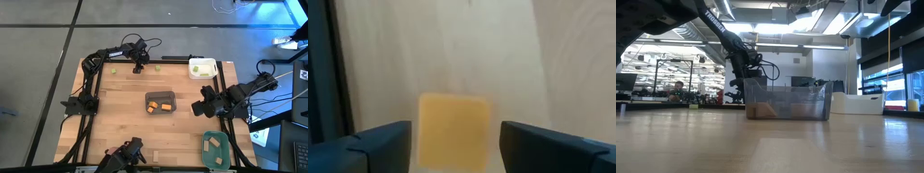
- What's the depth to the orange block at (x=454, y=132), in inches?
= 5.0
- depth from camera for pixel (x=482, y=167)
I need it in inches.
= 5.0
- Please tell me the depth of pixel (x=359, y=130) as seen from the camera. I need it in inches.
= 6.2
